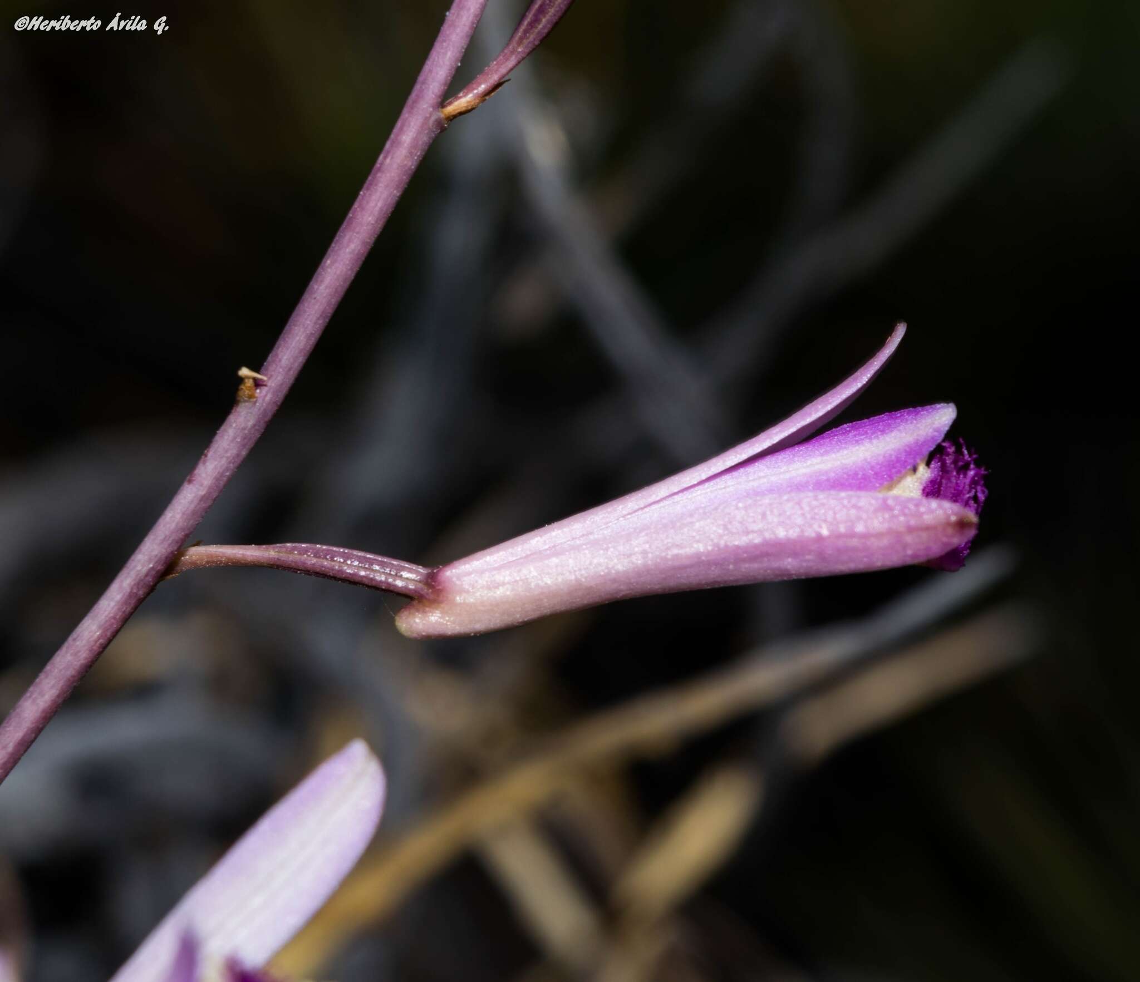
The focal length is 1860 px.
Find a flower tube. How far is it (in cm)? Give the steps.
Pixel: (738, 521)
Edges: (400, 612), (970, 457)
Apparent size = sqrt((970 - 400)^2 + (612 - 457)^2) = 591 px
Physical size ≈ 2.2 cm
Distance = focal length * physical size / apparent size = 1860 * 2.2 / 591 = 6.9 cm
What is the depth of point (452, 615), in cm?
6.9
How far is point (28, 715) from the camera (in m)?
0.06
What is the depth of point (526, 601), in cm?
6.9
